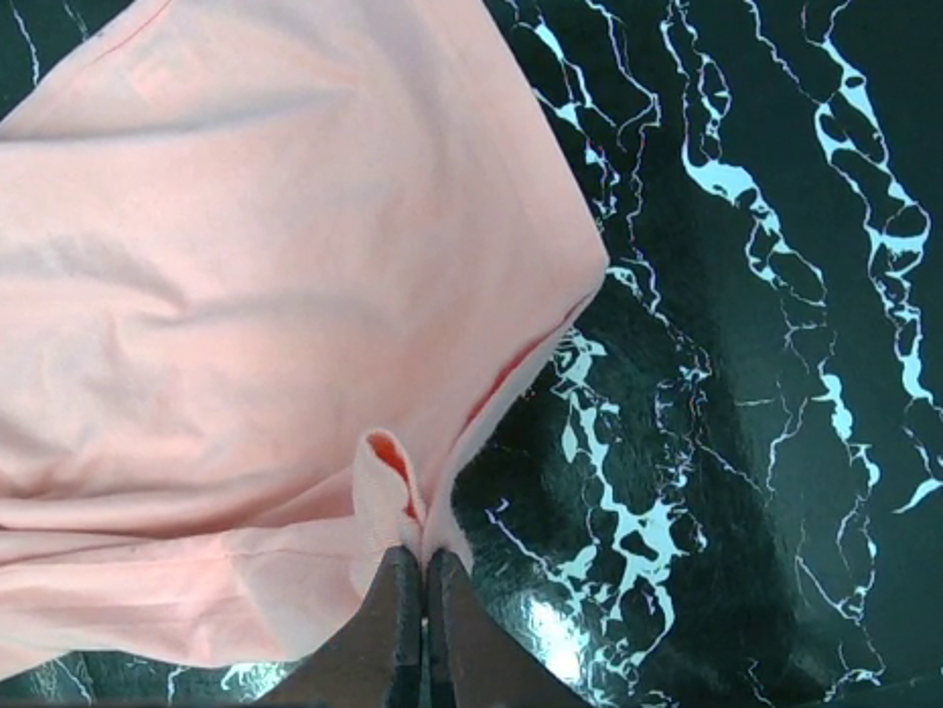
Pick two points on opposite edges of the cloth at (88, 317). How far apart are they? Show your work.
Physical size ≈ 26.0 cm
Endpoints: (5, 120), (234, 662)
Apparent size = sqrt((234 - 5)^2 + (662 - 120)^2) = 588 px
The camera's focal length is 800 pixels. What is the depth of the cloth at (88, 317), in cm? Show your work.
Depth = focal length * physical size / apparent size = 800 * 26.0 / 588 = 35.4 cm
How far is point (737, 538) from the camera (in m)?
0.347
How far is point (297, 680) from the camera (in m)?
0.088
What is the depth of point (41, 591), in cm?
34.1
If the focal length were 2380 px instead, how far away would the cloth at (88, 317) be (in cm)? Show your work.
Depth = focal length * physical size / apparent size = 2380 * 26.0 / 588 = 105.2 cm
